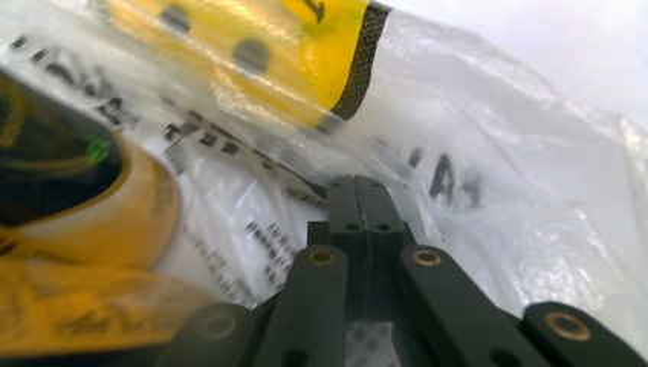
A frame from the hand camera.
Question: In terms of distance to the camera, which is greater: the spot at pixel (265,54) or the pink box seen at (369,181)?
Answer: No pink box in view, so I can't say.

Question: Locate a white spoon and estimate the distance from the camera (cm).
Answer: There isn't a white spoon in this view.

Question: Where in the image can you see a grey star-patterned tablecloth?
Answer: I don't see a grey star-patterned tablecloth.

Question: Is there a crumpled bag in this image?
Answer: Yes.

